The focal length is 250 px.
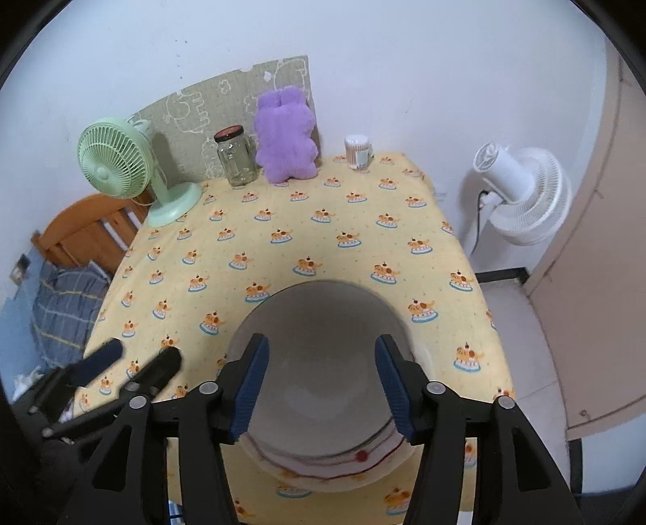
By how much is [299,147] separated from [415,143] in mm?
326

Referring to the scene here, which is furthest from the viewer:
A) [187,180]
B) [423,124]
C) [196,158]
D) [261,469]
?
[187,180]

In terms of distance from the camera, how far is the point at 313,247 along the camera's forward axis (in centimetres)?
39.7

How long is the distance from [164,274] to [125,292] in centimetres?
11.1

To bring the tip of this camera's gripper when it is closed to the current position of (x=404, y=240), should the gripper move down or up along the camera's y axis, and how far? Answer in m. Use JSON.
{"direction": "up", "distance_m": 0.095}

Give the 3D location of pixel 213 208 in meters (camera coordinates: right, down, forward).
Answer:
(-0.245, -0.155, 0.515)

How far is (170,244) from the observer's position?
463 mm

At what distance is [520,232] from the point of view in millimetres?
457

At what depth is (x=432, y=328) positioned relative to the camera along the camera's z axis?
28.6 centimetres

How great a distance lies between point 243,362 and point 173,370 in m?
0.07

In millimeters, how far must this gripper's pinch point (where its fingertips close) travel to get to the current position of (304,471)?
140

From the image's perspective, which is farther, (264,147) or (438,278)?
(264,147)

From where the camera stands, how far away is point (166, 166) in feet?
1.87

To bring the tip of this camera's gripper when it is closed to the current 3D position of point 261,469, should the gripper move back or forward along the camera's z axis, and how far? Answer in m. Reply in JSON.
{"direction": "forward", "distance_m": 0.076}

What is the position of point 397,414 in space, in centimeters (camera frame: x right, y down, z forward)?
(2.7, 4.9, 7.5)

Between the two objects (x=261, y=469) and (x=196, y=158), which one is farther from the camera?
(x=196, y=158)

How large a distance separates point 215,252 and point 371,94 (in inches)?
19.71

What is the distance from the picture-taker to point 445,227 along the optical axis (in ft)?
1.28

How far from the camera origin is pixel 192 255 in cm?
43.0

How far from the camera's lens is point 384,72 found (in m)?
0.42

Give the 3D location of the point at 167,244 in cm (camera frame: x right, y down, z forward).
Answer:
(-33.5, -7.0, 46.5)

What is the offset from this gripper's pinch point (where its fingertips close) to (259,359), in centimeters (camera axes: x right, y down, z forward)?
(-2.8, -0.1, -3.0)

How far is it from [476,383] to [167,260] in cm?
55.6

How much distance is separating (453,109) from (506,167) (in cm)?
21.2

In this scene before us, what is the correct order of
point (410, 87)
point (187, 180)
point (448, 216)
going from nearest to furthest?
point (410, 87) → point (187, 180) → point (448, 216)

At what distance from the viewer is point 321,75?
429 millimetres

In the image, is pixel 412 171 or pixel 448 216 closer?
pixel 412 171
